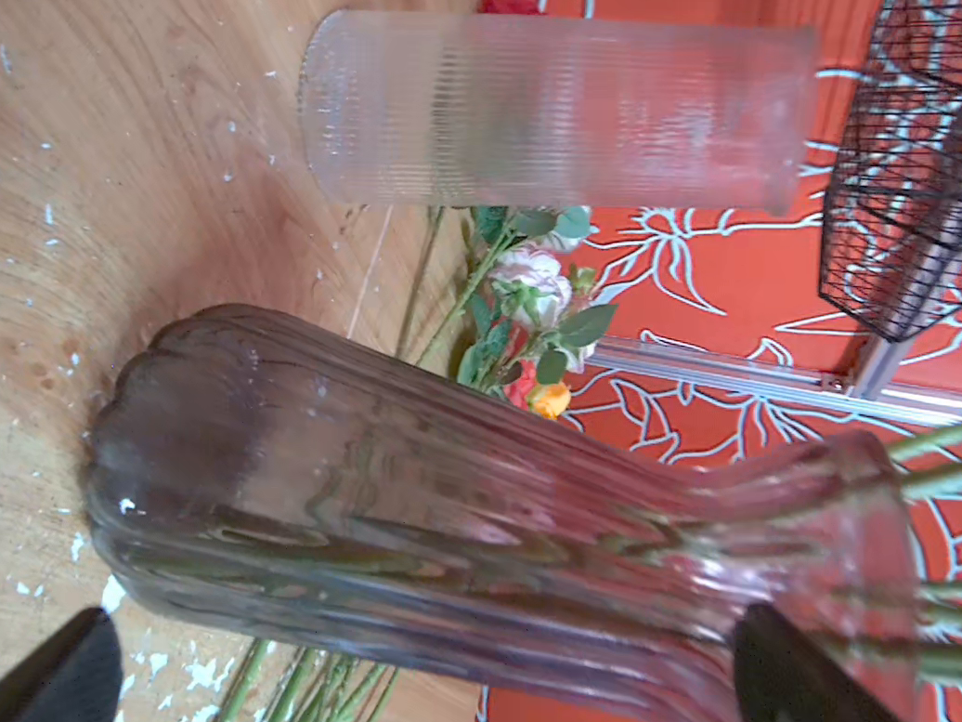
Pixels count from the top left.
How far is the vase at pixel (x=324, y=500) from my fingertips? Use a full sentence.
The separation between the fingertips and the vase at pixel (x=324, y=500) measures 8.7 cm.
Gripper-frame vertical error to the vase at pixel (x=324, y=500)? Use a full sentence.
For the arm to point straight at the vase at pixel (x=324, y=500), its up/down shift in the gripper frame is 4.3 cm down.
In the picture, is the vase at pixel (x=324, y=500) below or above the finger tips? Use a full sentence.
In the picture, the vase at pixel (x=324, y=500) is above the finger tips.
